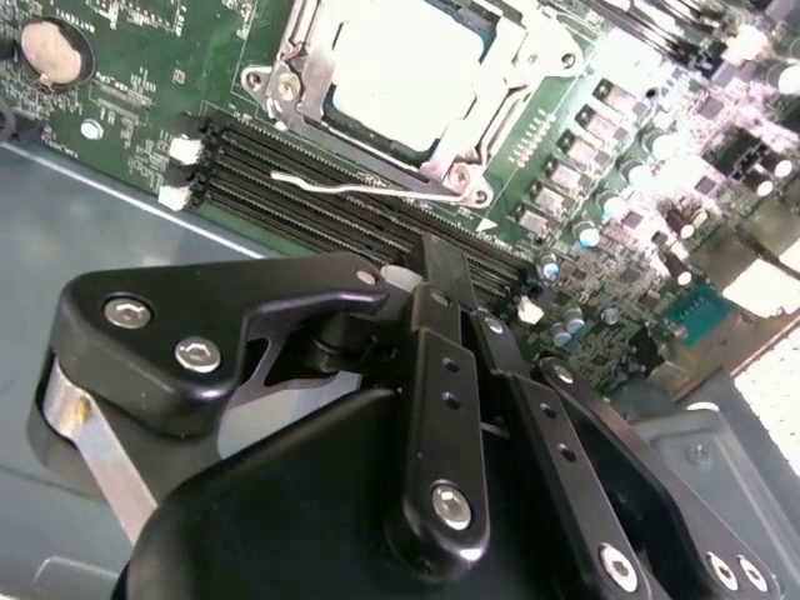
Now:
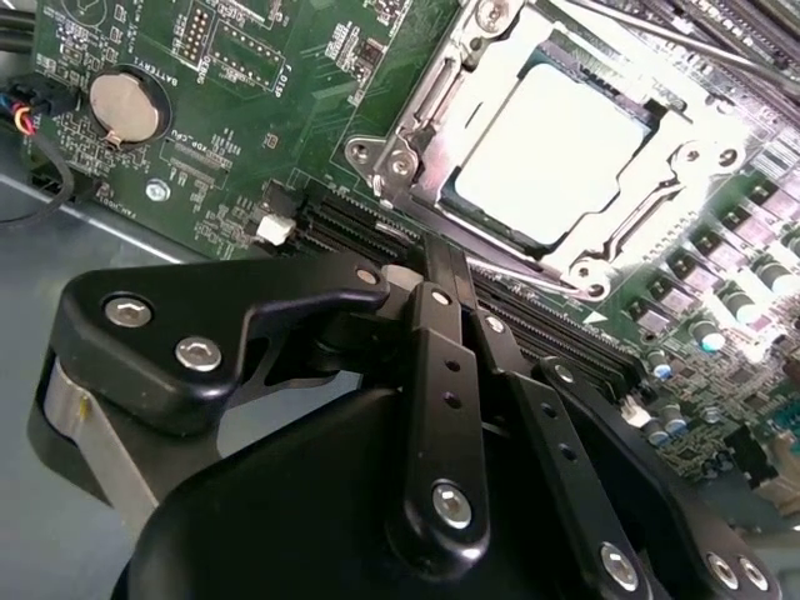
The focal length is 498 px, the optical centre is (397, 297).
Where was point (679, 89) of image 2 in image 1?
[511, 0]
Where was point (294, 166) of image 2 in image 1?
[202, 99]
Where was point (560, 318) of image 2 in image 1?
[455, 227]
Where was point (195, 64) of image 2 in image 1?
[106, 11]
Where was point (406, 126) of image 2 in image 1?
[285, 52]
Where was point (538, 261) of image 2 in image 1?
[420, 170]
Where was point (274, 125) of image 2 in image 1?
[179, 62]
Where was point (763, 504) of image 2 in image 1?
[659, 393]
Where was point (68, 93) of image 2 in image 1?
[5, 45]
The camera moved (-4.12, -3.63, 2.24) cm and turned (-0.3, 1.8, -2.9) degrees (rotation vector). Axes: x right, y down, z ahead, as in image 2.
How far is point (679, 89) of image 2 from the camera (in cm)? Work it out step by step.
Same point in image 1: (511, 0)
Lens distortion: small
With the camera's turn undone = (511, 0) rotated by (0.3, -1.8, 2.9) degrees = (510, 4)
Disparity in x = 510 - 679 = -169 px
Pixels from centre = 510 - 397 = 113 px
Depth = (focal length · move right - pixels from centre · move ahead) / disparity = (498 · (-4.12) - 113 · 2.24) / (-169) = (-2051.76 - 253.12) / (-169) = -2304.88 / (-169) = 13.6 cm
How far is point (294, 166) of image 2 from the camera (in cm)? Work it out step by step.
Same point in image 1: (202, 99)
Lens distortion: small
With the camera's turn undone = (202, 99) rotated by (0.3, -1.8, 2.9) degrees = (194, 83)
Disparity in x = 194 - 294 = -100 px
Pixels from centre = 194 - 397 = -203 px
Depth = (focal length · move right - pixels from centre · move ahead) / disparity = (498 · (-4.12) - (-203) · 2.24) / (-100) = (-2051.76 - (-454.72)) / (-100) = -1597.04 / (-100) = 16.0 cm
